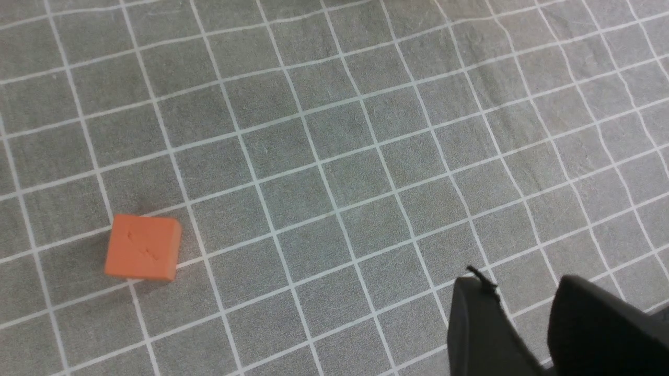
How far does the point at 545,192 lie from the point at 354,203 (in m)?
0.16

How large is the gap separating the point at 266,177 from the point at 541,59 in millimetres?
269

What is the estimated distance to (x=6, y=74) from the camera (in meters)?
0.32

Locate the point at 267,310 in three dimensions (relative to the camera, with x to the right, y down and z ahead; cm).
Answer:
(-4.8, 7.9, 31.8)

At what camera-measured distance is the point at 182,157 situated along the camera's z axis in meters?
0.33

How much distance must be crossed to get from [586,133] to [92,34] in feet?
1.32

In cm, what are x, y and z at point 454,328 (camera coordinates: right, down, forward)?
(2.7, 3.1, 10.8)

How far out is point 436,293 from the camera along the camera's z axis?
0.35 metres

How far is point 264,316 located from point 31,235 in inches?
6.09

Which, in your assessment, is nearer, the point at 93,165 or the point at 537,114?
the point at 93,165

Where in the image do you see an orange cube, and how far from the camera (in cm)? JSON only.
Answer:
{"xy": [142, 247], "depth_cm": 27.8}

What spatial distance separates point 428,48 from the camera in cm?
39.7

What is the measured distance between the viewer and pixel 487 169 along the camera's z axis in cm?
38.2

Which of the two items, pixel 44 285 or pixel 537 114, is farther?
pixel 537 114

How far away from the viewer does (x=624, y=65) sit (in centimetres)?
44.2

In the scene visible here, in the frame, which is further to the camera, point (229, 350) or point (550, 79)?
point (550, 79)

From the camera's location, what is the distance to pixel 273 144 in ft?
1.14

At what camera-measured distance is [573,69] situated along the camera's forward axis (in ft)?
1.40
